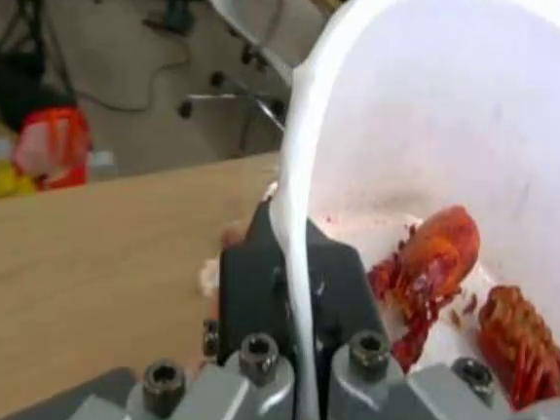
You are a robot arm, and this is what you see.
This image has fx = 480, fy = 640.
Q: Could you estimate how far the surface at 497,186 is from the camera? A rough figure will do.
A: 225 mm
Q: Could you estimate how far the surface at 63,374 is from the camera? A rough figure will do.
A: 534 mm
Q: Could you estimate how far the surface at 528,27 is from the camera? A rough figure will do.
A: 200 mm
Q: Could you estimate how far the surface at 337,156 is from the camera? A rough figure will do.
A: 205 mm
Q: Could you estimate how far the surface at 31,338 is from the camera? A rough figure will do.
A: 545 mm
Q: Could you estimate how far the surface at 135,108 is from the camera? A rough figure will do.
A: 2325 mm
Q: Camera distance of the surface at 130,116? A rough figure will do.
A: 2276 mm
